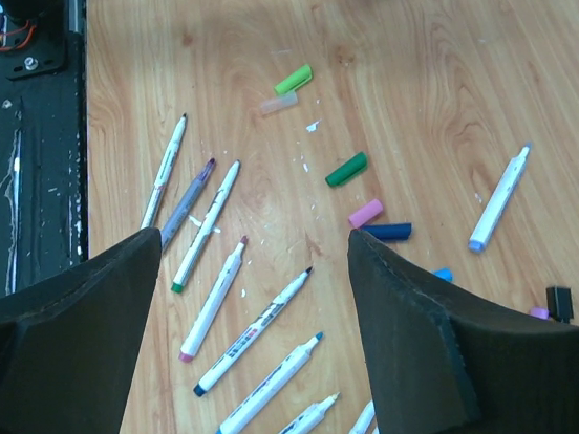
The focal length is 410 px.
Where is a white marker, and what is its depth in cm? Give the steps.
Location: (237, 348)
Opposite edges: (195, 394), (311, 269)
Apparent span = sqrt((311 - 195)^2 + (394 - 269)^2) = 171 px
Actual span: about 13.3 cm
Depth = focal length * actual span / apparent span = 410 * 13.3 / 171 = 31.9 cm
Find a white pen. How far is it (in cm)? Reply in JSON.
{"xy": [479, 238], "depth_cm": 33.1}
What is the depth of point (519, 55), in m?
0.393
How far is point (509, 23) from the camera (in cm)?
40.6
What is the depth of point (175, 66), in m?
0.433
